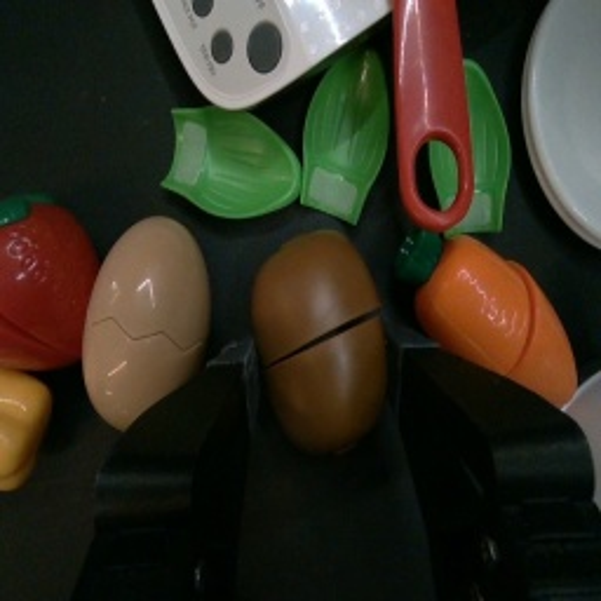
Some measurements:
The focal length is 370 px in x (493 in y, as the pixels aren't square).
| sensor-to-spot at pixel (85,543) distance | 15.3 centimeters |
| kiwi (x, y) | (320,341) |
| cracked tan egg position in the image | (146,318) |
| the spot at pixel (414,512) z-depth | 15.5 centimeters |
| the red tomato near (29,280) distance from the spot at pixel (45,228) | 1.5 centimeters |
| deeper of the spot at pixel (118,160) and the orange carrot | The spot at pixel (118,160) |
